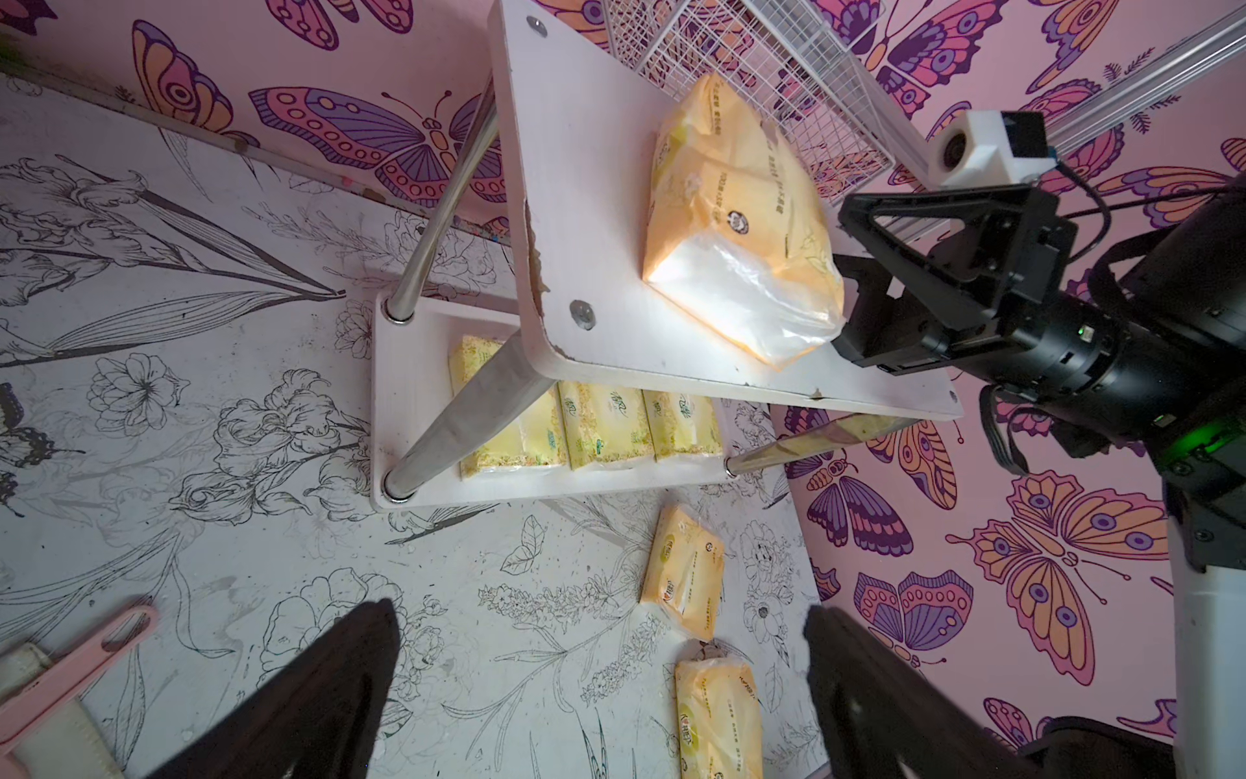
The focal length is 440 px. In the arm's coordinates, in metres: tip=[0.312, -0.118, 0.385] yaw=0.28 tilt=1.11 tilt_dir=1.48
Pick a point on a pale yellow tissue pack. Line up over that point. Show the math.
Pale yellow tissue pack: at (737, 250)
Going straight down, the gripper lands at: (337, 648)
Error right in the image ≈ 0.059 m
Error up in the image ≈ 0.130 m
Image right, in the arm's axes = (cos(yaw), sin(yaw)) = (cos(0.28), sin(0.28)) = (0.961, 0.276)
Image up, in the arm's axes = (-sin(yaw), cos(yaw)) = (-0.276, 0.961)
Move = error right * image right + error up * image up = 0.059 * (0.961, 0.276) + 0.130 * (-0.276, 0.961) = (0.021, 0.141) m
New position = tip + move = (0.312, -0.118) + (0.021, 0.141) = (0.333, 0.023) m
Distance to move = sqrt(0.021^2 + 0.141^2) = 0.143 m
Lined up to begin with (within 0.02 m)? 0.143 >= 0.02, so no
